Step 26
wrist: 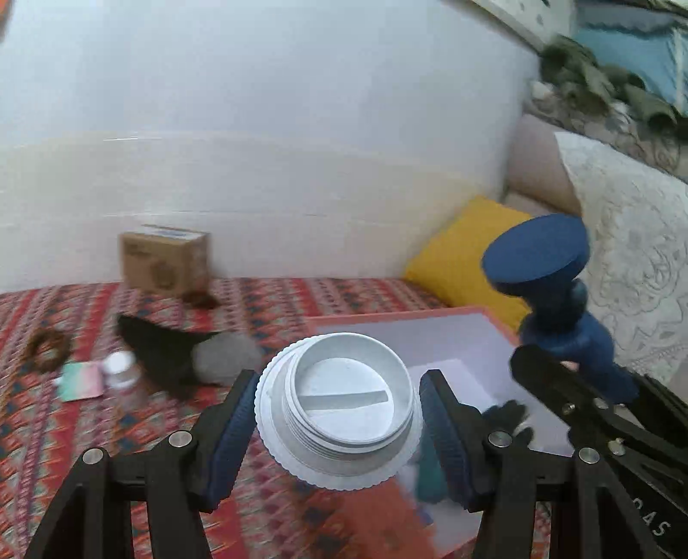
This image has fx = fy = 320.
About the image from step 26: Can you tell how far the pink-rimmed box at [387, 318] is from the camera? Approx. 45.4 centimeters
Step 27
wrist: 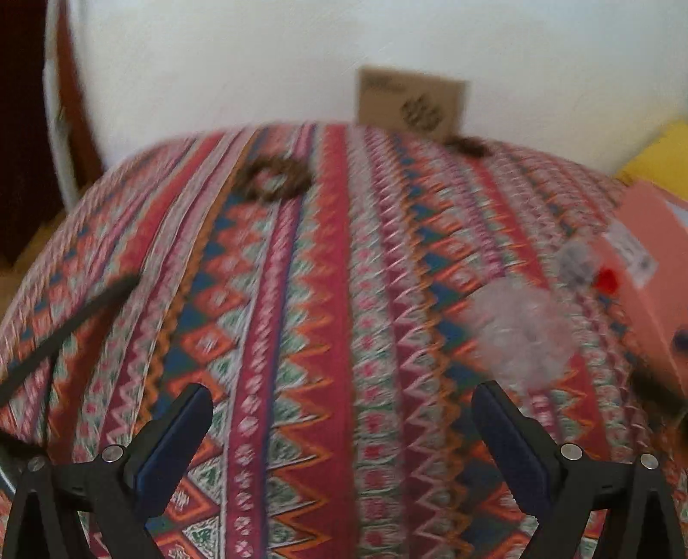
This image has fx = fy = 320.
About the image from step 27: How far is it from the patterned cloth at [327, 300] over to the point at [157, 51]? Approx. 64.2 centimeters
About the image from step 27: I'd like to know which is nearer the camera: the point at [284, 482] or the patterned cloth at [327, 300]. The point at [284, 482]
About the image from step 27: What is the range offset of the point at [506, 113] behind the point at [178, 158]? Approx. 11.9 centimeters
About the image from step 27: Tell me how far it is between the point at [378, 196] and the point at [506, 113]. Approx. 45.7 centimeters
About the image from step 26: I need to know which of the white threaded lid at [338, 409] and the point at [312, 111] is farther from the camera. The point at [312, 111]
